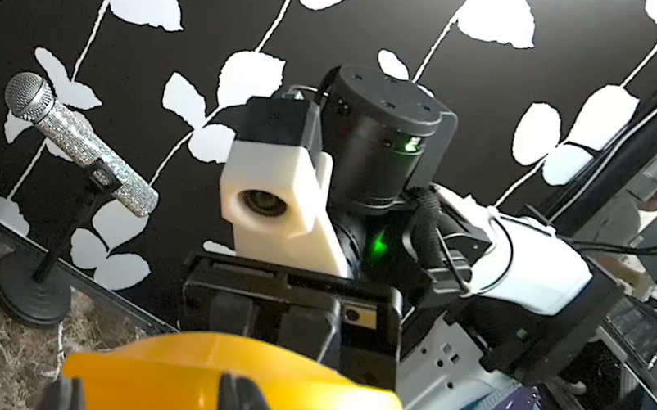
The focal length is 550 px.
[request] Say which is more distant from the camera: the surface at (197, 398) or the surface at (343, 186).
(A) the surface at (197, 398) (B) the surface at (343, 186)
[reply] B
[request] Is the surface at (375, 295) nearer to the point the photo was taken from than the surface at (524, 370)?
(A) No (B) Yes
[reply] B
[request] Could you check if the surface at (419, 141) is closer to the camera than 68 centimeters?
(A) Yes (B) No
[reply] A
